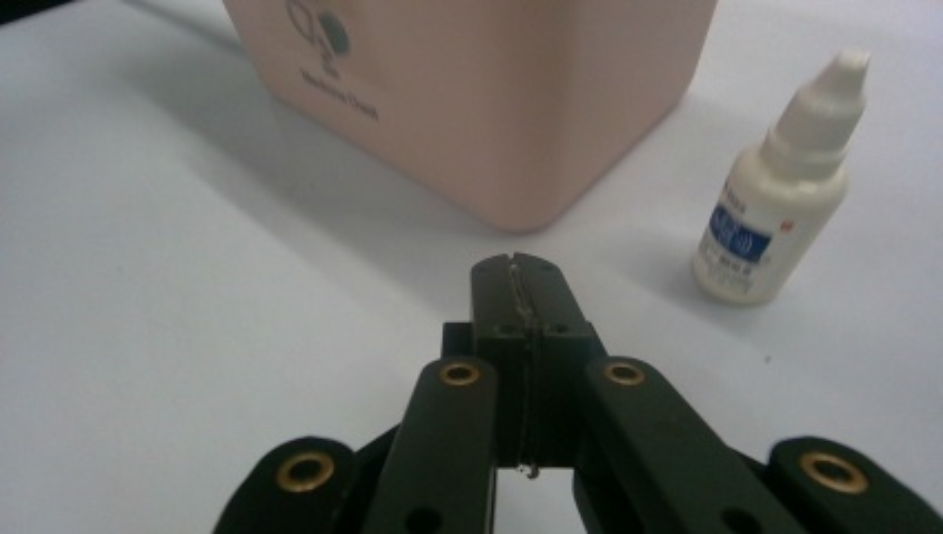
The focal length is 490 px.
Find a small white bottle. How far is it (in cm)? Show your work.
Location: (779, 190)
Opposite edges: (710, 292), (868, 66)
Size in the image = √((868 − 710)² + (292 − 66)²) = 276 px
Actual size ≈ 8.1 cm
Depth = focal length × actual size ÷ size in the image = 490 × 8.1 ÷ 276 = 14.4 cm
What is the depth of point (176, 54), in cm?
33.6
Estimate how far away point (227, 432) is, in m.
0.159
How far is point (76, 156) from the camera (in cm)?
26.7
